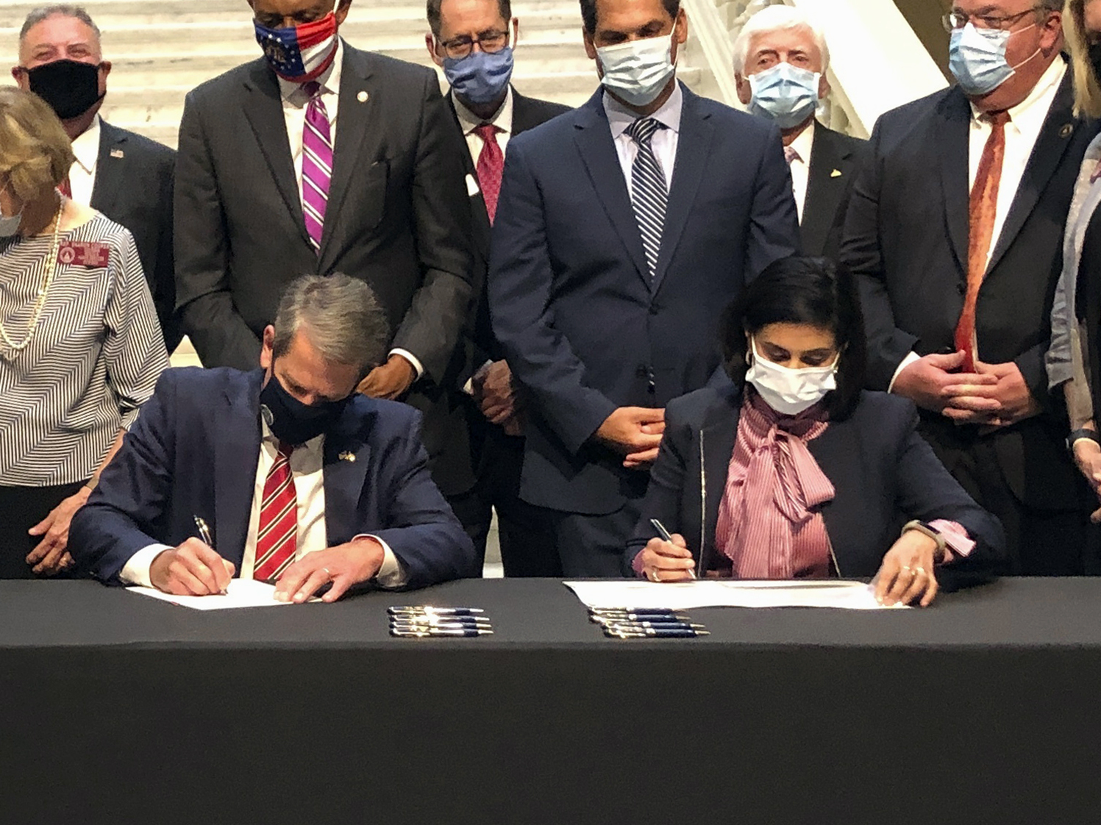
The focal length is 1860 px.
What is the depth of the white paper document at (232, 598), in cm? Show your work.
Edges: (128, 589), (283, 604)
Actual size ≈ 23.8 cm
Size in pixels = √((283 − 128)² + (604 − 589)²) = 156 px
Depth = focal length × actual size / size in pixels = 1860 × 23.8 / 156 = 283.8 cm
